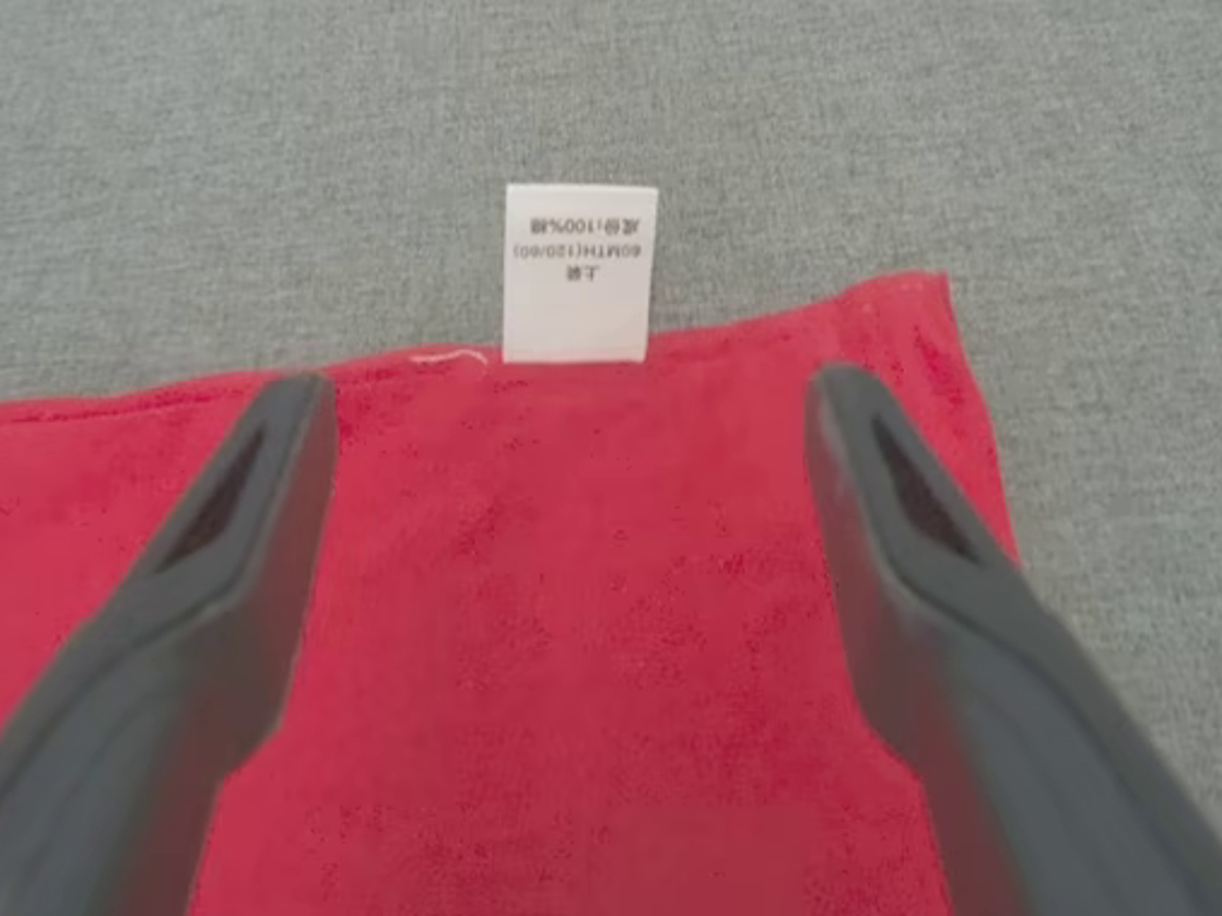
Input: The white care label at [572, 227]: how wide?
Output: 2.4 centimeters
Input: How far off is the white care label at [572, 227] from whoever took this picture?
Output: 19.5 centimeters
